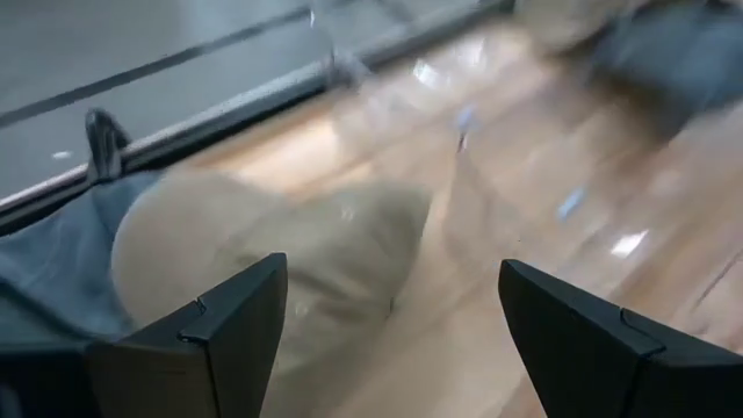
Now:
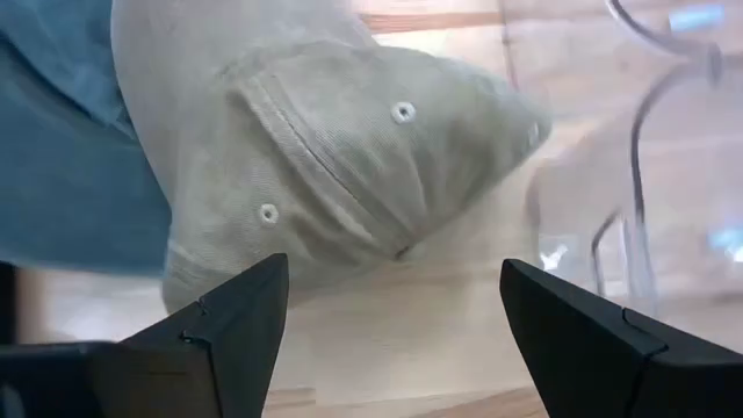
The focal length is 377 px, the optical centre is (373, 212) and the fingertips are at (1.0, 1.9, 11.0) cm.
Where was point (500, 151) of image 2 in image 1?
[413, 212]
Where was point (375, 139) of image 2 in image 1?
[342, 235]
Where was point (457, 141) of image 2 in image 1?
[386, 217]
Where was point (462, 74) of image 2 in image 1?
[367, 184]
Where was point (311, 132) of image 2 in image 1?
[300, 249]
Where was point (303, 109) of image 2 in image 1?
[287, 239]
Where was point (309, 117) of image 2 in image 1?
[293, 241]
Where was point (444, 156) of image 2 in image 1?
[384, 227]
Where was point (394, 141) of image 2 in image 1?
[354, 230]
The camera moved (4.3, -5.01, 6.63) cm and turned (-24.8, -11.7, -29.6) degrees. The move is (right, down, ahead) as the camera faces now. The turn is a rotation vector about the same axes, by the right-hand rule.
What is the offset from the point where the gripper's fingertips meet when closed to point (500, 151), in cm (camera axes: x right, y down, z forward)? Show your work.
Match in image 1: (413, 212)
Lens distortion: small
Without the rotation = (413, 212) rotated by (24.8, 11.7, 29.6) degrees = (538, 87)
Shift in y = 87 - 151 = -64 px
Pixels from centre = 87 - 212 = -125 px
Depth = (focal length * move down - pixels from centre * move ahead) / shift = (377 * (-5.01) - (-125) * 6.63) / (-64) = (-1888.77 - (-828.75)) / (-64) = -1060.02 / (-64) = 16.6 cm
Right of the camera = (x - centre x) * depth / focal length = (500 - 373) * 16.6 / 377 = 5.6 cm
Down from the camera = (y - centre y) * depth / focal length = (151 - 212) * 16.6 / 377 = -2.7 cm
Offset = (right, down, depth) - fingertips = (5.6, -2.7, 16.6) - (1.0, 1.9, 11.0) = (4.6, -4.6, 5.6) cm
If I closed now, would that point be between the fingertips? no
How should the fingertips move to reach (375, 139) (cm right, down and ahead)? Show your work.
Match in image 1: (342, 235)
Lens distortion: small
Without the rotation = (342, 235) rotated by (24.8, 11.7, 29.6) degrees = (454, 72)
Shift in x = 454 - 375 = 79 px
Pixels from centre = 454 - 373 = 81 px
Depth = (focal length * move right - pixels from centre * move ahead) / shift = (377 * 4.3 - 81 * 6.63) / 79 = (1621.1 - 537.03) / 79 = 1084.07 / 79 = 13.7 cm
Right of the camera = (x - centre x) * depth / focal length = (375 - 373) * 13.7 / 377 = 0.1 cm
Down from the camera = (y - centre y) * depth / focal length = (139 - 212) * 13.7 / 377 = -2.7 cm
Offset = (right, down, depth) - fingertips = (0.1, -2.7, 13.7) - (1.0, 1.9, 11.0) = (-0.9, -4.6, 2.7) cm
If I closed now, would that point be between the fingertips? no
